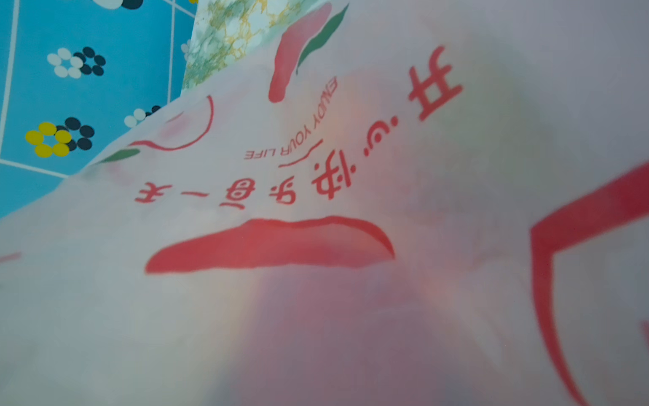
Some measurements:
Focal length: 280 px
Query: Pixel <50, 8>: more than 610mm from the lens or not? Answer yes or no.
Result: no
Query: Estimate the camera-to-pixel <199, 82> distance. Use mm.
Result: 414mm
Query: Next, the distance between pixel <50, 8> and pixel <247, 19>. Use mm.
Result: 276mm
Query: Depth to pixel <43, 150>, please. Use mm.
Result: 410mm
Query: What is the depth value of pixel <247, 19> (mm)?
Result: 353mm
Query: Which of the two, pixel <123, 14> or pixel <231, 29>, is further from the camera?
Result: pixel <123, 14>
